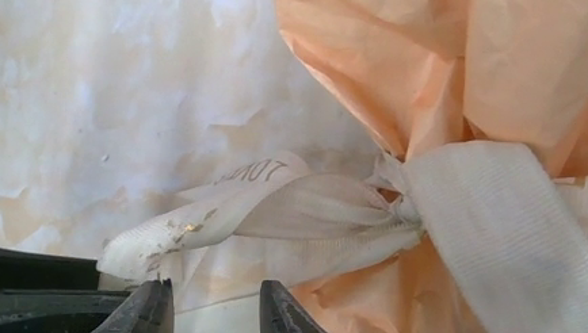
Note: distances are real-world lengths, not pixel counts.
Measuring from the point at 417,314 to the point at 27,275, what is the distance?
0.453 ft

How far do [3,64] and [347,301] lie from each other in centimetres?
25.3

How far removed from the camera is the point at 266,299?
134 mm

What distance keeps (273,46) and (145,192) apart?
85 mm

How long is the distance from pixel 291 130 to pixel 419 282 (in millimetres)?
86

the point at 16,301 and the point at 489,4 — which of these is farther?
the point at 16,301

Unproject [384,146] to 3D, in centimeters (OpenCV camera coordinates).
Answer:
(2.3, -0.5, 15.9)

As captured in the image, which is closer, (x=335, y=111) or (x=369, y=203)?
(x=369, y=203)

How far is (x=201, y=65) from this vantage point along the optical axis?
0.805 ft

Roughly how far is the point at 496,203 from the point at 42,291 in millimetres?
143

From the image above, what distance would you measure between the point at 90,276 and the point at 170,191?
5.0 centimetres

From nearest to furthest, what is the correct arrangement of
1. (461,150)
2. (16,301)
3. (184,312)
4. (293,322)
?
1. (293,322)
2. (461,150)
3. (16,301)
4. (184,312)

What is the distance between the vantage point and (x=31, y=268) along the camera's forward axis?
204mm

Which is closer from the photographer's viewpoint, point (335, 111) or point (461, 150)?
point (461, 150)

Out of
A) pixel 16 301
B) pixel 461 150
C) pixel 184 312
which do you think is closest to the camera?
pixel 461 150

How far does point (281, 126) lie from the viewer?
0.734 ft

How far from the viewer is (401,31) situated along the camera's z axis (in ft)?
0.470

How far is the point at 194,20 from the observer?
0.817 ft

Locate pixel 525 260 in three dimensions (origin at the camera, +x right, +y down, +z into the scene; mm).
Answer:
(45, 19, 118)

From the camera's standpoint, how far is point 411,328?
156 mm

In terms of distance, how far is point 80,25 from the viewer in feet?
0.933

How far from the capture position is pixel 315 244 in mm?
150

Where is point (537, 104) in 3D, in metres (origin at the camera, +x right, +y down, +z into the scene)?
(0.047, -0.012, 0.121)
